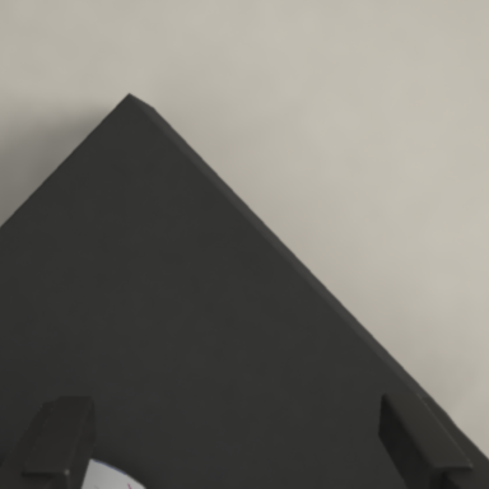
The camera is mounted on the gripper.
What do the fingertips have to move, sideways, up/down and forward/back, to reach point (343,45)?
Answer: right 47 mm, then up 92 mm, then forward 111 mm
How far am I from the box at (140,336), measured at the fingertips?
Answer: approximately 69 mm
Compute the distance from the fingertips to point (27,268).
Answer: approximately 97 mm
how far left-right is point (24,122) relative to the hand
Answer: left 79 mm
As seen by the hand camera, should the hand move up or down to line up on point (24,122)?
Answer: up
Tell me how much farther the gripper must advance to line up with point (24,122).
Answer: approximately 121 mm
